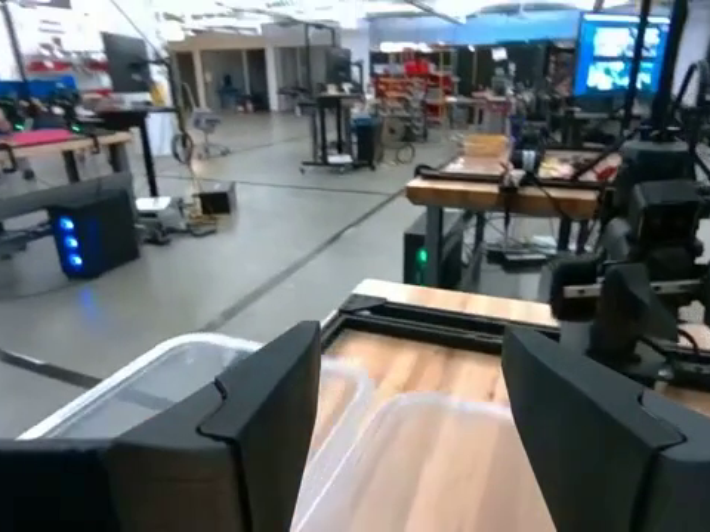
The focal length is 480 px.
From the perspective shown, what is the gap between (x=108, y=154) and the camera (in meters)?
3.40

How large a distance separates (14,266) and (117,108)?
129.4 cm

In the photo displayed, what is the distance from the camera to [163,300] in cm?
279.7

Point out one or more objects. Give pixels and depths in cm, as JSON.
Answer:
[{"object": "big lit screen", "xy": [621, 53], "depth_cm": 264.4}, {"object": "computer tower", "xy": [95, 235], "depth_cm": 309.5}]

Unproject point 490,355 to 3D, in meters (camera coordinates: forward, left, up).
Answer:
(0.648, -0.186, -0.122)

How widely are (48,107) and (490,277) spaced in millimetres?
3160

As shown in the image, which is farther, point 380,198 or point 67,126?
point 380,198

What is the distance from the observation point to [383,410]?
0.56 metres

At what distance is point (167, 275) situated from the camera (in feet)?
10.35

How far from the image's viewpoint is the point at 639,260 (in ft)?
1.37

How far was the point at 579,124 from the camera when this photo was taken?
248.8 cm

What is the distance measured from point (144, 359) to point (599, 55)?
10.040 ft

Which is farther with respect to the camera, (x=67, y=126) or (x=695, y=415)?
(x=67, y=126)

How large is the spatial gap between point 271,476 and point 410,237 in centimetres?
218.8

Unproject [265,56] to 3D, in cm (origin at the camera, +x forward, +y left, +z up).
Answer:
(576.4, 106.3, 250.2)

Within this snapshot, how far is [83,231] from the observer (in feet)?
9.91

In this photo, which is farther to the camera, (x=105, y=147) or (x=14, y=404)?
(x=105, y=147)

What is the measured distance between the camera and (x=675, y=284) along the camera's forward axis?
1.347 ft
